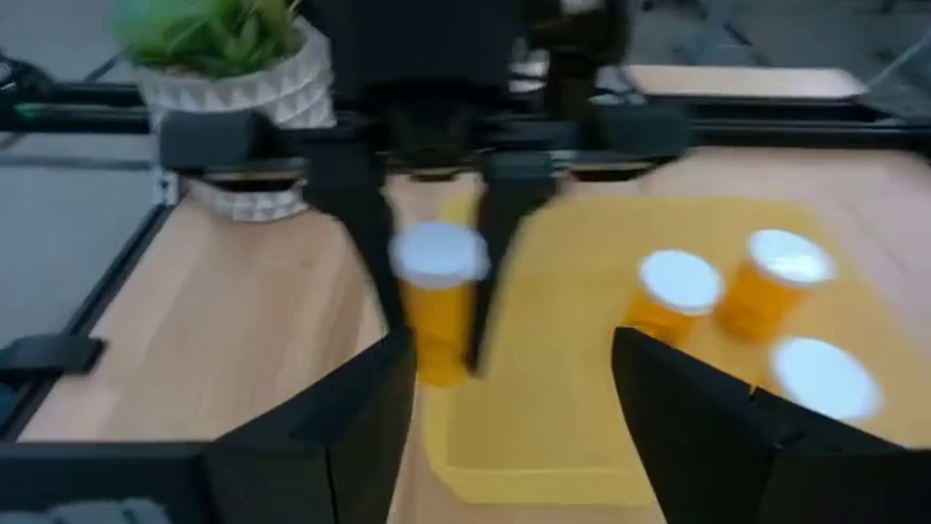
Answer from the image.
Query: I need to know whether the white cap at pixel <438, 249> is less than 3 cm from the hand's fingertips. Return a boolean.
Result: False
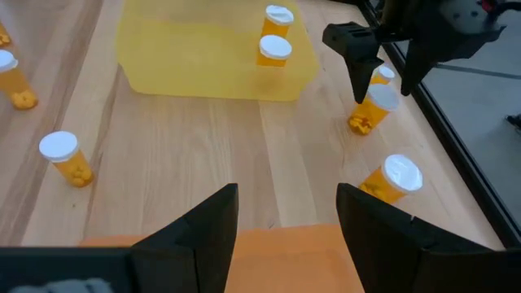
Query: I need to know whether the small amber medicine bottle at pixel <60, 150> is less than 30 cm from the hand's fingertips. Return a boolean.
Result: True
